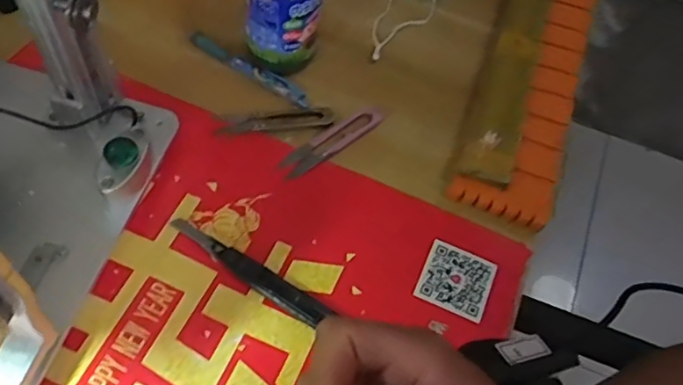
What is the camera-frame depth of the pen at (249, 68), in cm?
53.4
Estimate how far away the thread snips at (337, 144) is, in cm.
50.9
